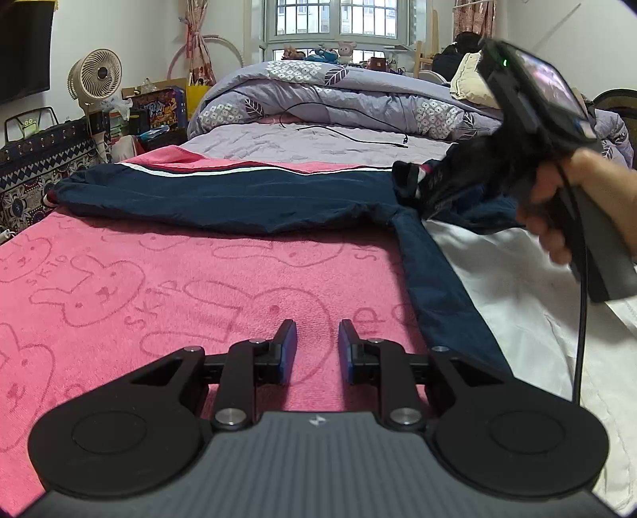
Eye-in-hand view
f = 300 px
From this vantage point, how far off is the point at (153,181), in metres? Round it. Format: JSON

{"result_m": 0.32}

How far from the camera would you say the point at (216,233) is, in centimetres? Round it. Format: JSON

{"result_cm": 25}

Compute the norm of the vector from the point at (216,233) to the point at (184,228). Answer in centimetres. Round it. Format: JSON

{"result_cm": 3}

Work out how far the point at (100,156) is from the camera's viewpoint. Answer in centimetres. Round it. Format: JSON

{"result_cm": 107}

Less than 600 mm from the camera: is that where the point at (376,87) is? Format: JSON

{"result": false}

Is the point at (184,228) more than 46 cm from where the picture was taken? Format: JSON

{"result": false}

